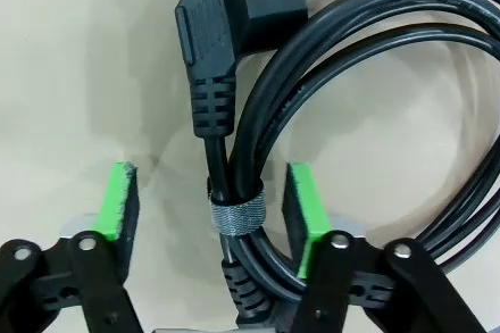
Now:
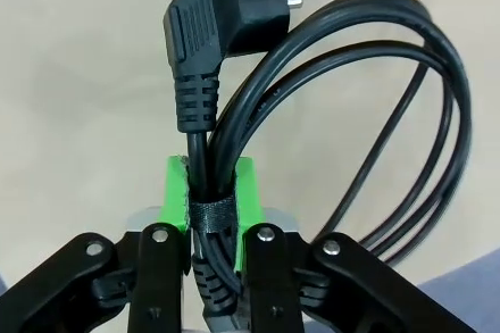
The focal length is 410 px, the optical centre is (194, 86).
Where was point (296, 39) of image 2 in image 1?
moved
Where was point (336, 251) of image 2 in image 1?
on the gripper
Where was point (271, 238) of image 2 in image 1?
on the gripper
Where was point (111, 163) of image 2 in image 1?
[24, 160]
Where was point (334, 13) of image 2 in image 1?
moved
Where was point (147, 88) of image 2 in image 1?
[80, 27]
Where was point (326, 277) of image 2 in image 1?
on the gripper
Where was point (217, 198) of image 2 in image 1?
moved
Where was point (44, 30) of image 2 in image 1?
out of view
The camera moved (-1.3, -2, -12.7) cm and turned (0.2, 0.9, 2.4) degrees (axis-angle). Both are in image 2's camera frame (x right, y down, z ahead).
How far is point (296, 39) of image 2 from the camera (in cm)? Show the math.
Same point in image 1: it moved, so can't triangulate
Estimated depth ≈ 13.4 cm
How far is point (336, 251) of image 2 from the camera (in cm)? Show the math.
Same point in image 1: it moves with the camera, so can't triangulate
Estimated depth ≈ 10.1 cm
